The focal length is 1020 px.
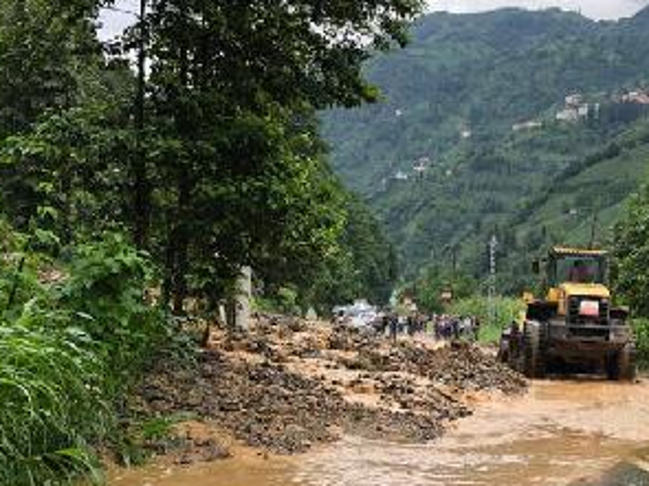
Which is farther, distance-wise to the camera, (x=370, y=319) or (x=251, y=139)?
(x=370, y=319)

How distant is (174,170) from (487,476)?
6.16 m

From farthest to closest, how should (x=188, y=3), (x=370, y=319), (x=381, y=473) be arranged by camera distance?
(x=370, y=319)
(x=188, y=3)
(x=381, y=473)

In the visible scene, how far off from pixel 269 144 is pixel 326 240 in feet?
5.21

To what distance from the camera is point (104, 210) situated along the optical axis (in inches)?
551

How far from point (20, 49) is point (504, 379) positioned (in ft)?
37.5

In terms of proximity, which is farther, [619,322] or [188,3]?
[619,322]

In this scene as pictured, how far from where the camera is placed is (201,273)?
46.4ft

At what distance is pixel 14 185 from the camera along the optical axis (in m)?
24.8

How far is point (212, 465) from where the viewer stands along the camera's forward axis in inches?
367

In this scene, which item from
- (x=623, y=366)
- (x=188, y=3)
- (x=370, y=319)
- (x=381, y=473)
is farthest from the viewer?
(x=370, y=319)

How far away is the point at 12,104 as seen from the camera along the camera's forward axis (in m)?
25.3

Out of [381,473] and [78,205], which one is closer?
[381,473]

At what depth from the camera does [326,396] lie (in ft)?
45.5

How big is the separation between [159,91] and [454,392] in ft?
23.9

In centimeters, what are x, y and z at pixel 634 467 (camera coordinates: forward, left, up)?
(1025, -321, -232)

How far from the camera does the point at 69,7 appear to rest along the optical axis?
1379 cm

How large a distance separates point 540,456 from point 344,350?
45.3ft

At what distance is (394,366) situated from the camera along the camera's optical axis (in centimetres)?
2160

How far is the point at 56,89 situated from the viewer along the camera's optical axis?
79.7 feet

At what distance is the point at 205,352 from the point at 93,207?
263 centimetres

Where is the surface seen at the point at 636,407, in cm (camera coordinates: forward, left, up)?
(1646, -518, -273)

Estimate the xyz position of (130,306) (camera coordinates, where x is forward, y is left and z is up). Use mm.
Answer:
(9714, 1825, -610)
